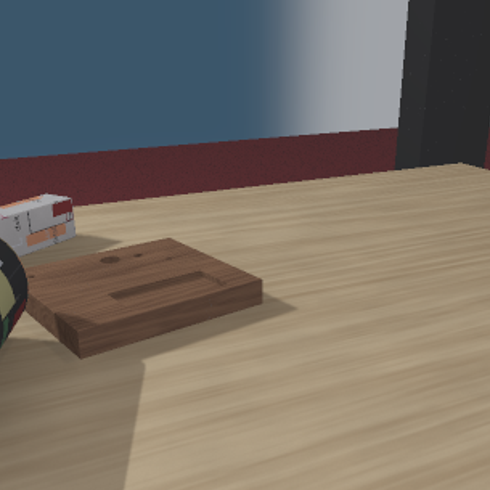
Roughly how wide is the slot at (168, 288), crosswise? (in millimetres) 31
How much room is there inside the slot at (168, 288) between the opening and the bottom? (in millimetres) 4
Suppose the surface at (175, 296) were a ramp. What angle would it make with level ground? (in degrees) 6
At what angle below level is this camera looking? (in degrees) 18
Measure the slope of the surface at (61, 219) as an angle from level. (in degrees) 90
